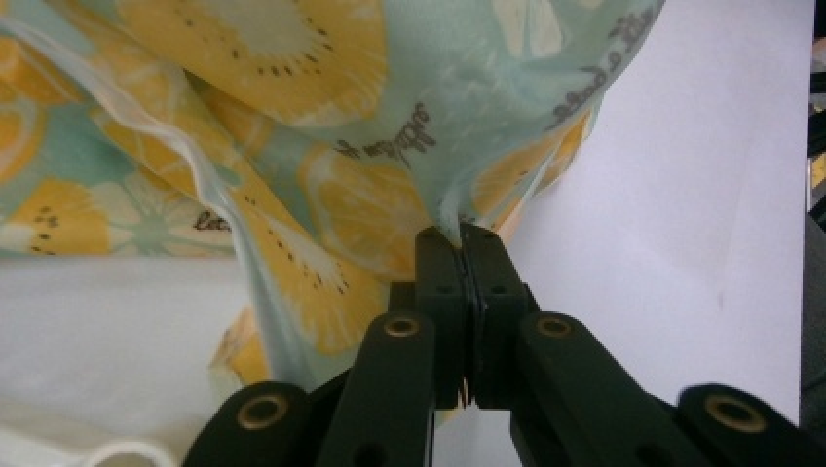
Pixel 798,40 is 0 cm above the table.
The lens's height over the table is 12 cm.
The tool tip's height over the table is 2 cm.
